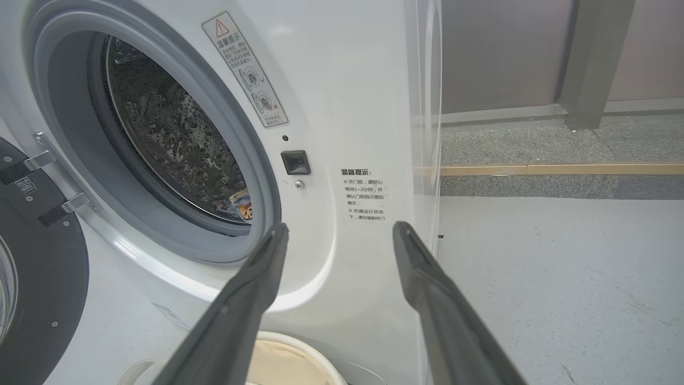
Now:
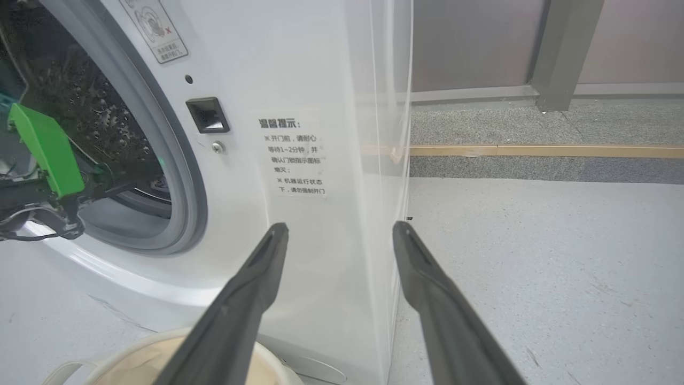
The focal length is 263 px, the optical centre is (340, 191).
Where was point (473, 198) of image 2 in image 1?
[504, 217]
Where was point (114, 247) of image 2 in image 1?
[190, 260]
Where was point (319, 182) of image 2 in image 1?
[381, 212]
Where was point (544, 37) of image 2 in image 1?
[569, 57]
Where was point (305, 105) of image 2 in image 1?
[376, 161]
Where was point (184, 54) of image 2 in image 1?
[284, 122]
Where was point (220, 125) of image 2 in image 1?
[304, 169]
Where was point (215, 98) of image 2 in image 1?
[303, 151]
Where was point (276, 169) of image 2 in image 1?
[348, 202]
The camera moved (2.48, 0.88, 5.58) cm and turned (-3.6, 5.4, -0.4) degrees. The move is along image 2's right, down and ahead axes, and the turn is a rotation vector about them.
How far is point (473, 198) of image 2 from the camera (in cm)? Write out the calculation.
Match in image 1: (504, 217)
Lens distortion: small
Without the rotation = (504, 217) rotated by (3.6, -5.4, 0.4) degrees = (471, 200)
Parallax in x = 471 - 473 = -2 px, too small to triangulate
Estimated depth ≈ 78.1 cm
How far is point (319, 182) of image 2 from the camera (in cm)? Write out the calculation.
Match in image 1: (381, 212)
Lens distortion: small
Without the rotation = (381, 212) rotated by (3.6, -5.4, 0.4) degrees = (356, 195)
Parallax in x = 356 - 319 = 37 px
Pixels from centre = 356 - 340 = 16 px
Depth = (focal length * move right - pixels from centre * move ahead) / parallax = (263 * 2.48 - 16 * 5.58) / 37 = (652.24 - 89.28) / 37 = 562.96 / 37 = 15.2 cm
